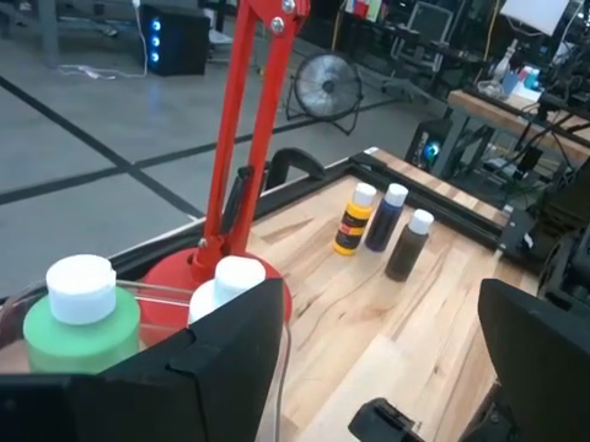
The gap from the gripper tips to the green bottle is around 16.3 cm.
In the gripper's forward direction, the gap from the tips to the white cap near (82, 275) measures 7.0 cm.
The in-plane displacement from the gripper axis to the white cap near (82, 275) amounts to 13.9 cm to the left and 3.1 cm down.
